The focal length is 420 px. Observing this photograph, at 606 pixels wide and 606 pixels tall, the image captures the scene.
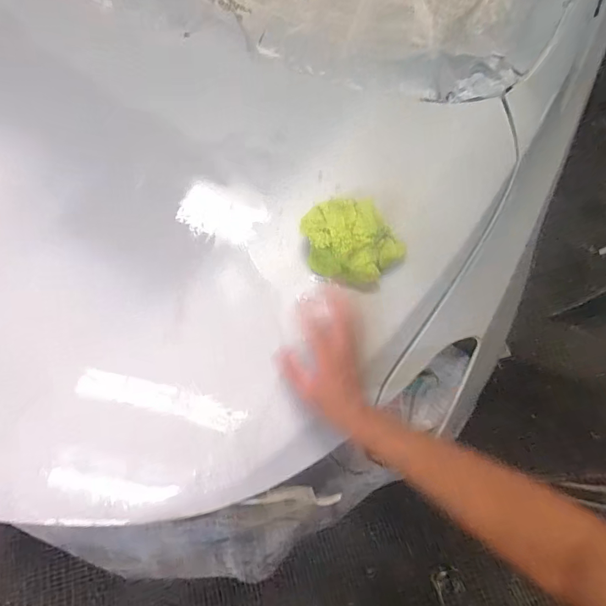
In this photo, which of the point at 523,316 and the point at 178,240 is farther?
the point at 523,316

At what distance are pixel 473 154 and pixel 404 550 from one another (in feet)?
3.547

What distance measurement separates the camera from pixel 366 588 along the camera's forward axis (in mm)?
1163

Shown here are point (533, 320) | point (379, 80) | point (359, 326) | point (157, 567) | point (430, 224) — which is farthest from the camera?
point (533, 320)

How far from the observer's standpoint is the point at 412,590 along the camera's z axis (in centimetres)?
114.1

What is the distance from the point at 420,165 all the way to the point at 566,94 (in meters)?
0.327

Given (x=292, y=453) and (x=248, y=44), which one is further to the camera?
(x=248, y=44)

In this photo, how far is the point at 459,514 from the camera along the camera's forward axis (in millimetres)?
383

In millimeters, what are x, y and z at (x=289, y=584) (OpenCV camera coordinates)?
(-37, 780, 1159)

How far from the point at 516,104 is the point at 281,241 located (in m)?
0.425

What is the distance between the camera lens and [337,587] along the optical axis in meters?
1.167

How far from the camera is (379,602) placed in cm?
114.6

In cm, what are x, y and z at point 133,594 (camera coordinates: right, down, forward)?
(-45.9, 78.9, 113.3)

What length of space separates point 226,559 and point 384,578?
606 mm

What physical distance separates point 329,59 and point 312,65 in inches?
1.19

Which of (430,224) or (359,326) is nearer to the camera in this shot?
(359,326)

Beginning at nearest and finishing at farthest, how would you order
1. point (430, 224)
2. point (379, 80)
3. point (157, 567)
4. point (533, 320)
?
point (430, 224) < point (379, 80) < point (157, 567) < point (533, 320)

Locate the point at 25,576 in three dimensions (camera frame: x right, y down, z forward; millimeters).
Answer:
(-763, 749, 1147)

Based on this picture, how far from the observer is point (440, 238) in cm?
59.8

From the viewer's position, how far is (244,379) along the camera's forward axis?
1.849ft

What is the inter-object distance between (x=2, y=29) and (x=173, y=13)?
29.9cm

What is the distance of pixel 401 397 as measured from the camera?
713 mm

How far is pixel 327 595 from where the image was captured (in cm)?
115.6
